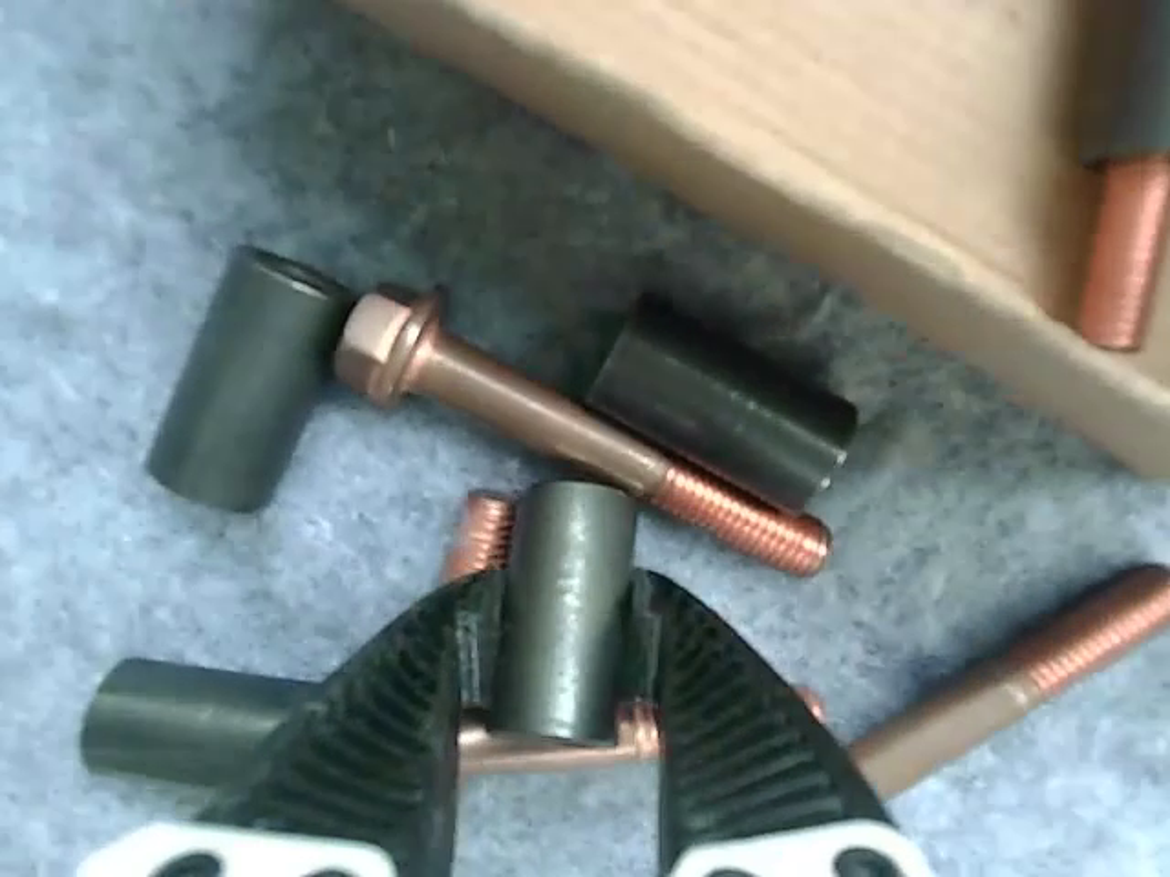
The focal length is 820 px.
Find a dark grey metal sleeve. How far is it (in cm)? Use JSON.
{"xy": [567, 592], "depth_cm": 10.9}
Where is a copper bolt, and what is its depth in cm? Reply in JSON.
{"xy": [1136, 190], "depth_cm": 10.3}
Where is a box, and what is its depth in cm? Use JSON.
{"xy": [887, 141], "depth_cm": 11.3}
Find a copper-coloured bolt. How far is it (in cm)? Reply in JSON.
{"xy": [1086, 638], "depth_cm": 12.1}
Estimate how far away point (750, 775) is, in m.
0.085
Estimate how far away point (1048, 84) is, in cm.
11.2
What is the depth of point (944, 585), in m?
0.127
